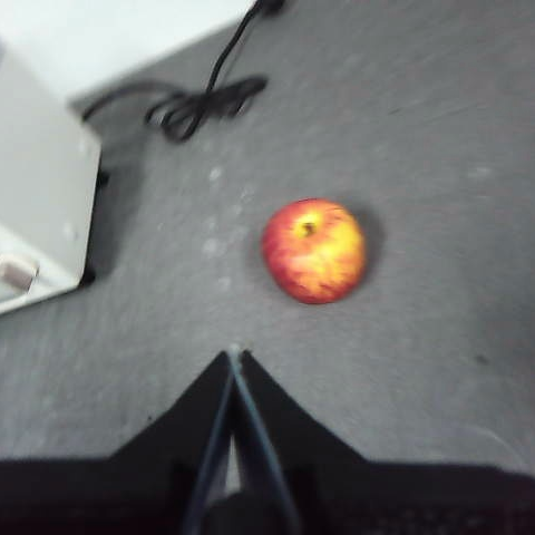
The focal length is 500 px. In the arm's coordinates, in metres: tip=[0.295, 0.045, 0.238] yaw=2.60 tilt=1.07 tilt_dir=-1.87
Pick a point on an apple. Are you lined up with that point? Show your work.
Apple: at (313, 249)
Going straight down, the gripper lands at: (381, 523)
Offset right in the image ≈ -0.009 m
Offset up in the image ≈ 0.163 m
Image right, in the arm's axes = (cos(yaw), sin(yaw)) = (cos(2.60), sin(2.60)) = (-0.857, 0.516)
Image up, in the arm's axes = (-sin(yaw), cos(yaw)) = (-0.516, -0.857)
Move = offset right × image right + offset up × image up = -0.009 × (-0.857, 0.516) + 0.163 × (-0.516, -0.857) = (-0.076, -0.144) m
Target = tip + move = (0.295, 0.045) + (-0.076, -0.144) = (0.219, -0.099) m
Distance to move = √((-0.076)² + (-0.144)²) = 0.163 m
Lined up (within 0.02 m)? 0.163 ≥ 0.02, so no
